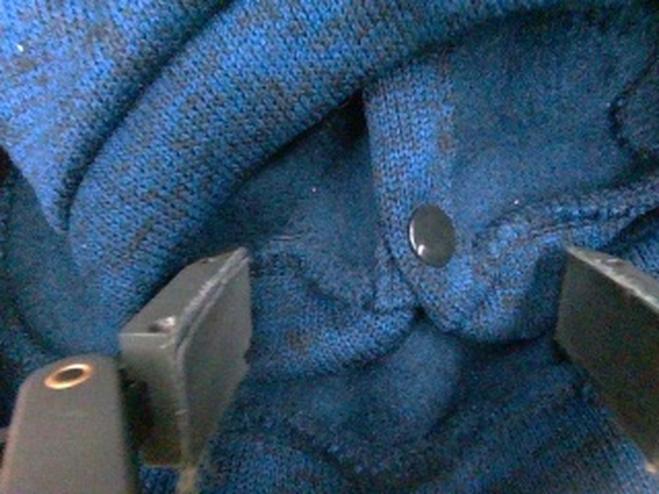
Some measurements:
Question: Estimate the distance from the camera to the surface at (445,190). [cm] Digits only.
Answer: 9.1

Question: What is the distance between the surface at (466,313) and the surface at (482,359), measured point to point, in cm? Digits only.
Answer: 1.7

Question: Tell me how far it is between the surface at (445,190) and the surface at (223,68). [cm] Digits only.
Answer: 4.8

Question: Is it the surface at (602,29) or the surface at (641,363) that's farther from the camera?
Answer: surface at (602,29)

Question: Of the surface at (223,68) and the surface at (482,359), which is a longer way from the camera?
Answer: surface at (482,359)

Question: Tell me how far into the scene the surface at (466,313) sits, measured from the camera. [cm] Digits only.
Answer: 9.0

Question: Would you say the surface at (610,87) lies more than 20 centimetres from where the camera is?
Answer: no

